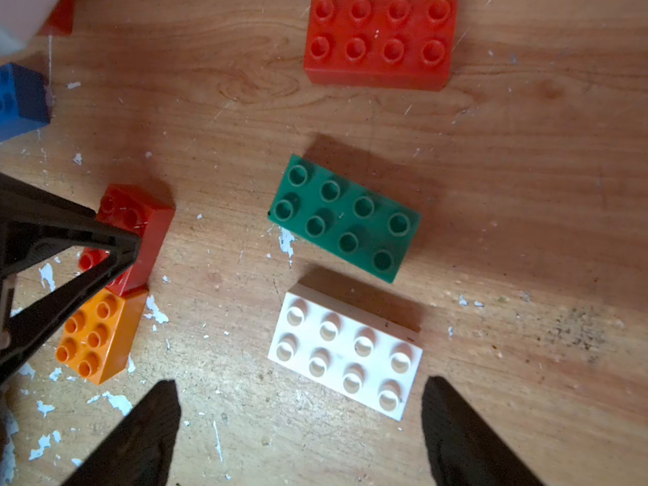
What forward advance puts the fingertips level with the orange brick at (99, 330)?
76 mm.
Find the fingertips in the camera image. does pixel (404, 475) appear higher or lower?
Lower.
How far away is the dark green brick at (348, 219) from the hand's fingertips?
76 mm.
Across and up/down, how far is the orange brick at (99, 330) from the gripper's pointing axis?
Left 113 mm and down 55 mm.
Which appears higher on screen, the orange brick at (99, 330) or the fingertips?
The orange brick at (99, 330).
